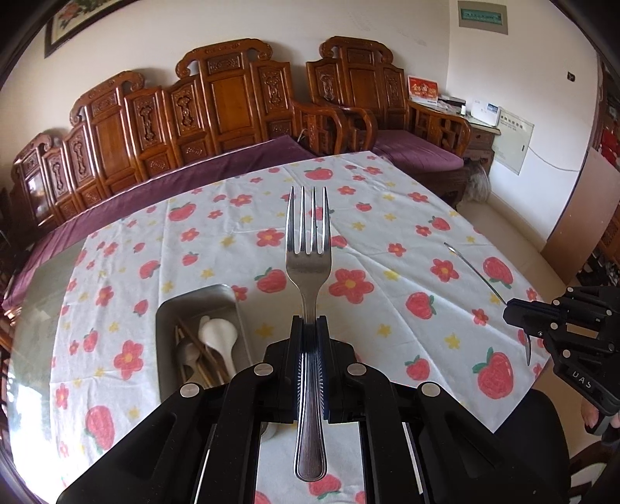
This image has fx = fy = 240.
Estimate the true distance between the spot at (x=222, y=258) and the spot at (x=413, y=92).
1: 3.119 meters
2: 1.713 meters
2: 1.713 meters
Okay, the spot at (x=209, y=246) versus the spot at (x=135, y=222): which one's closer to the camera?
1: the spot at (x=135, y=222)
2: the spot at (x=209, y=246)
2: the spot at (x=209, y=246)
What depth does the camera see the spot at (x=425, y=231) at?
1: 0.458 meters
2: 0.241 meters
1: 0.458 meters
